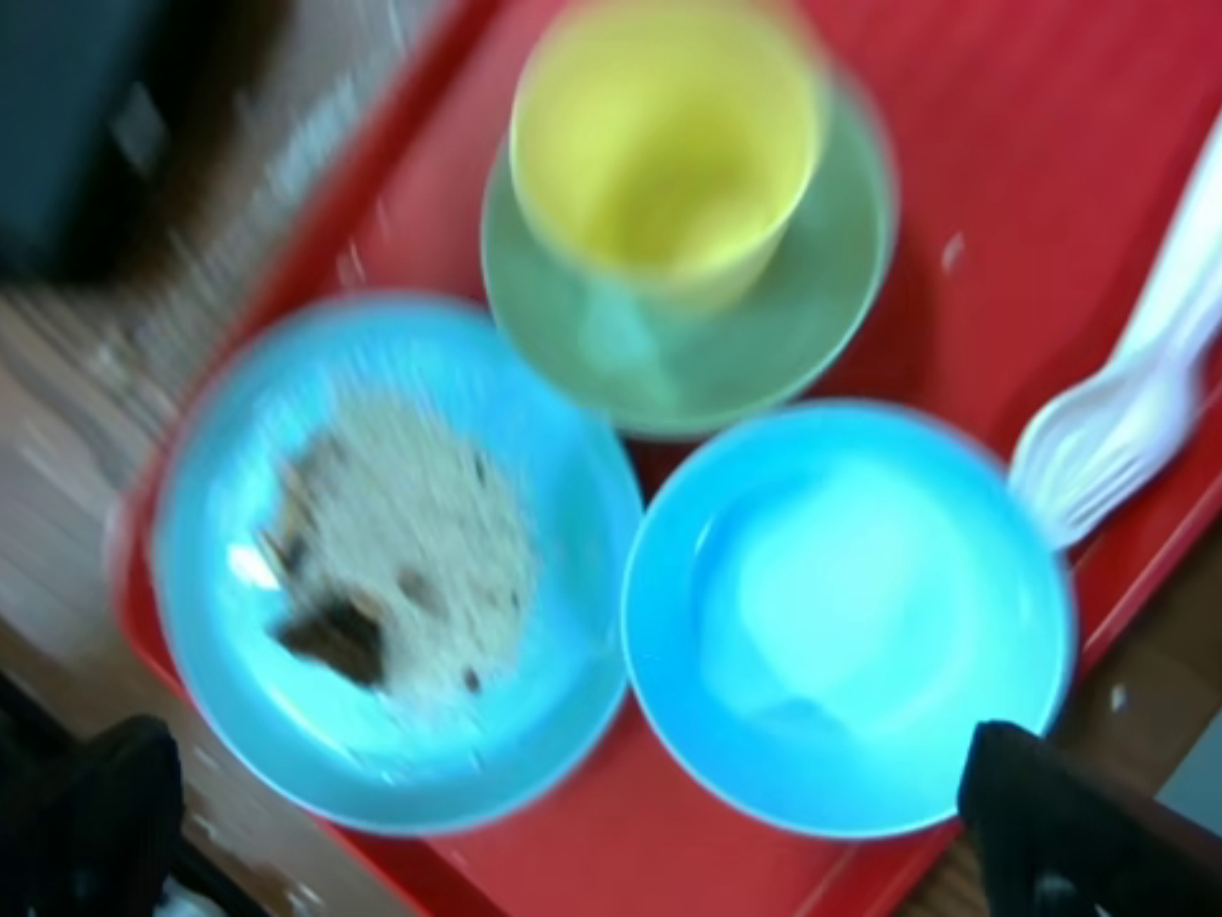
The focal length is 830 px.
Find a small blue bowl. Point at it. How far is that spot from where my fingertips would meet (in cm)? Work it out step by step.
Where the fingertips would meet: at (568, 760), depth ≈ 9.5 cm
Small blue bowl: at (846, 612), depth ≈ 26.9 cm
Ahead = object depth - fingertip depth = 26.9 - 9.5 = 17.4 cm
Right of the fingertips ≈ 9.1 cm
Down from the fingertips ≈ 1.6 cm
Total distance = √(ahead² + right² + down²) = √(17.4² + 9.1² + 1.6²) = 19.7 cm
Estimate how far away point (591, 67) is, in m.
0.22
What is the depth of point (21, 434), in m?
0.35
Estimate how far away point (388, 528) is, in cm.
29.4
